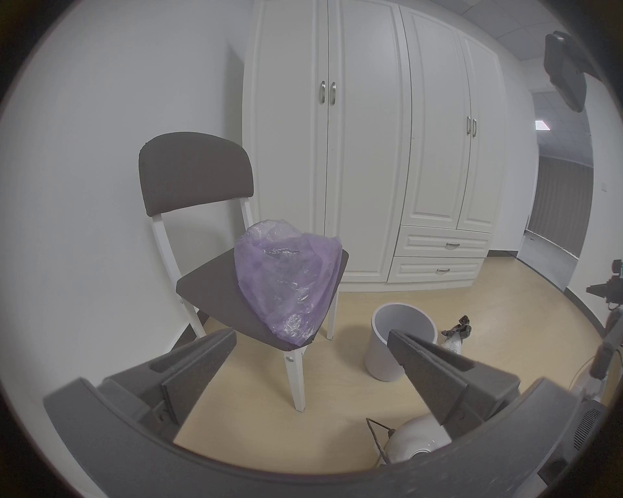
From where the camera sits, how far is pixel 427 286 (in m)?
0.994

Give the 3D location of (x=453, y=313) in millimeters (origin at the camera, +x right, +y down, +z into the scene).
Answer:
(852, 383, 781)

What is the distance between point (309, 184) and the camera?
29.75 inches

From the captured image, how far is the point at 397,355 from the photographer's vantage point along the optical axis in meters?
0.072

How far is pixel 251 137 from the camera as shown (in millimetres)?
664

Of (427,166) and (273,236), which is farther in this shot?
(427,166)

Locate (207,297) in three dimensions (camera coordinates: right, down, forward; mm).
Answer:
(-206, 96, 297)

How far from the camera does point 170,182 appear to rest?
296 millimetres

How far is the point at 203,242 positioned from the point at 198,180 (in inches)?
19.16

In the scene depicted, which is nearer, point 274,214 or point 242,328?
point 242,328

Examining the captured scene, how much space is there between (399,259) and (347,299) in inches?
15.30

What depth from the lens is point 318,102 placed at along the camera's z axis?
23.46 inches

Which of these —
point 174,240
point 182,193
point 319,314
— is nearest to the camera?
point 319,314

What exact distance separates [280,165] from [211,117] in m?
0.510

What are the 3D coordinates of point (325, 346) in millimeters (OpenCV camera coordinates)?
(61, 418, 669)

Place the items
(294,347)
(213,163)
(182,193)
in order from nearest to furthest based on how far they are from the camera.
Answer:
1. (294,347)
2. (182,193)
3. (213,163)

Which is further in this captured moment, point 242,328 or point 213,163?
point 213,163

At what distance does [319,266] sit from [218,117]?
3.409 feet

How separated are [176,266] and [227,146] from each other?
0.396 meters

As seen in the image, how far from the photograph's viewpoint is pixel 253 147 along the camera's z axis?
2.244 feet

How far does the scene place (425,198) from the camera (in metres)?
0.755

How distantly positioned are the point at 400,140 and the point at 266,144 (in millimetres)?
627

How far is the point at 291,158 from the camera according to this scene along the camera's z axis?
70.7 cm
